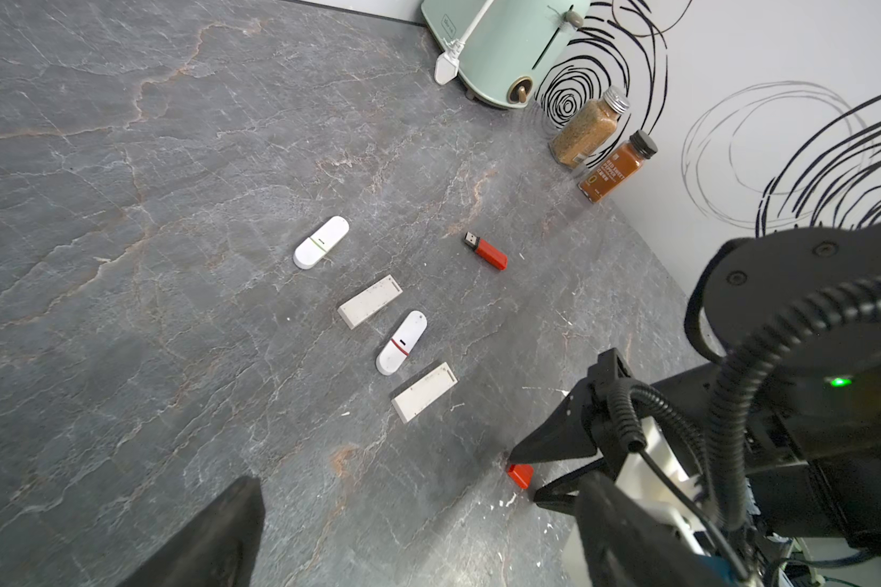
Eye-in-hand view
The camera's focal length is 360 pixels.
Prompt: If a tool sits on the left side of the red usb drive in the camera's view and pushes it sideways, will the red usb drive move away from the gripper? Answer in JSON.
Response: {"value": "yes"}

Prompt: Using screen coordinates where y increases downward, is the dy needed to move a cursor from the red usb drive to the small red plastic cap at 519,472 negative or positive? Answer in JSON.
Response: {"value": "positive"}

Prompt: Sweeping your gaze up the frame from its lower edge, which would you notice first, the red usb drive or the small red plastic cap at 519,472? Answer in JSON.
Response: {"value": "the small red plastic cap"}

